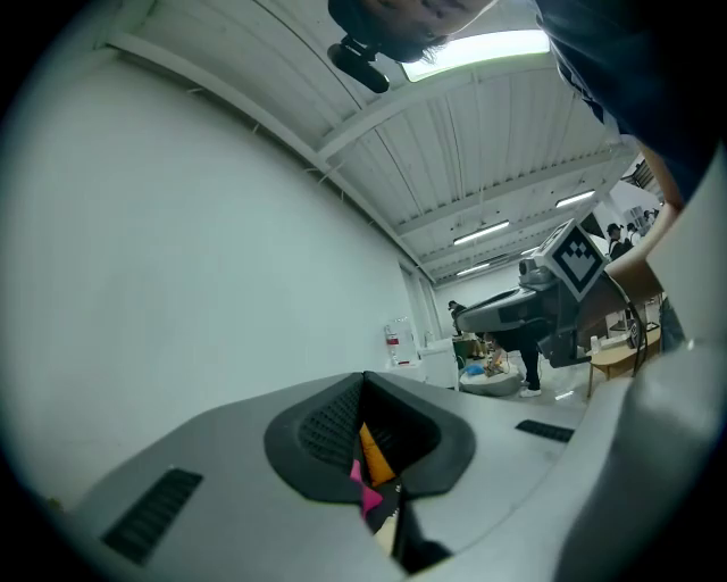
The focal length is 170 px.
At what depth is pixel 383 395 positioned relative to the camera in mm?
80
